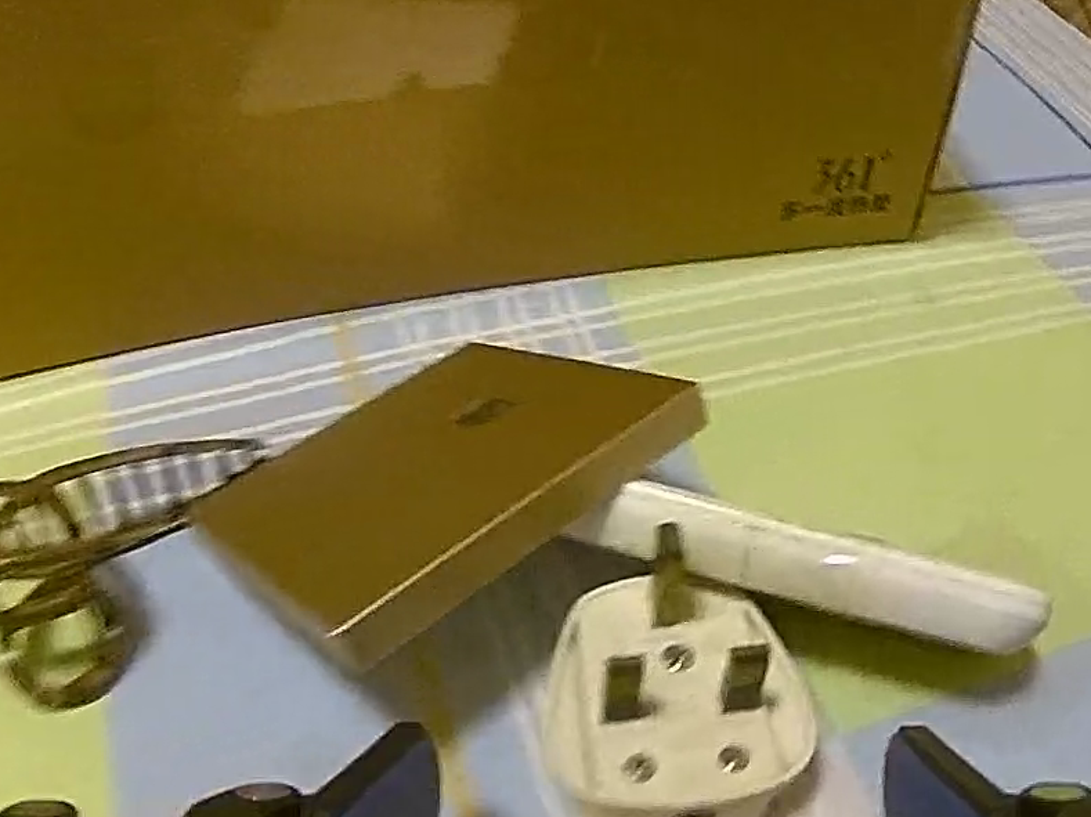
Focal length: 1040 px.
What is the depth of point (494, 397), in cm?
22.3
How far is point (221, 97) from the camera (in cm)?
21.1
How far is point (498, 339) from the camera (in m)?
0.27
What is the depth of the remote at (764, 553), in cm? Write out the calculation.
Real span ≈ 8.8 cm
Edges: (599, 509), (1041, 628)
Span in the image = √((1041 - 599)² + (628 - 509)²) = 458 px
Depth = focal length × real span / span in the image = 1040 × 8.8 / 458 = 20.0 cm
